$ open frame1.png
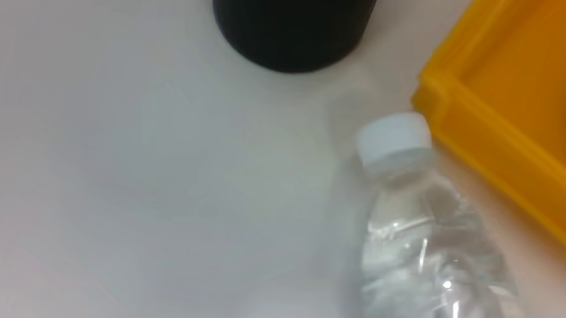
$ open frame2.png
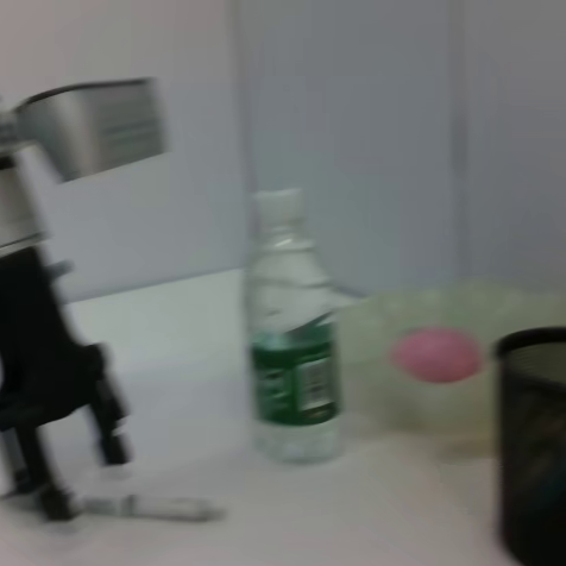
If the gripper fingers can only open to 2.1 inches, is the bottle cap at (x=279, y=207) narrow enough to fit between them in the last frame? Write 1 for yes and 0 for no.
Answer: 1
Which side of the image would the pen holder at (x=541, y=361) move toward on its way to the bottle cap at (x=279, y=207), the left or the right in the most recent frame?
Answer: left
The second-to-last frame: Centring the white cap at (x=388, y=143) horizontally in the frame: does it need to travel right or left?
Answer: left
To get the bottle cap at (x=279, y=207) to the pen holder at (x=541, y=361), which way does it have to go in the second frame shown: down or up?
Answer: down
